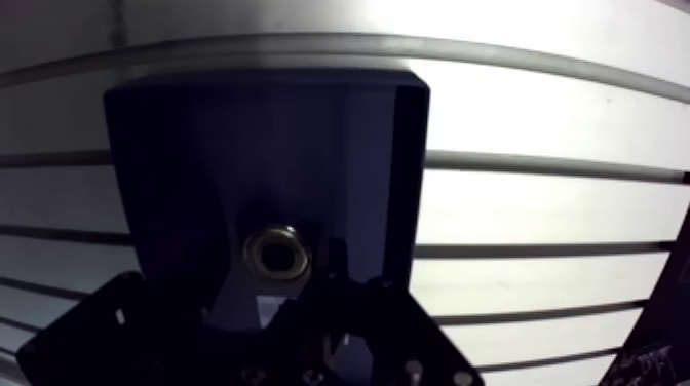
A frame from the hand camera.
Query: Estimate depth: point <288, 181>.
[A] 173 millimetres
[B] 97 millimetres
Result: A
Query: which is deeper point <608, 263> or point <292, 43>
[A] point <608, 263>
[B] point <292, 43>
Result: A
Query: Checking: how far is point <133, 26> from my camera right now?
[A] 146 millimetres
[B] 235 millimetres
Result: A
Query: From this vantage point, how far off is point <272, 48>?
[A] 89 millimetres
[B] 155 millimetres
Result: B
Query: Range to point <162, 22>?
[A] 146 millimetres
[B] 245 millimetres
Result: A
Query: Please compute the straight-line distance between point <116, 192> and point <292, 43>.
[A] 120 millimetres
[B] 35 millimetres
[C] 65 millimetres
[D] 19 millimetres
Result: A
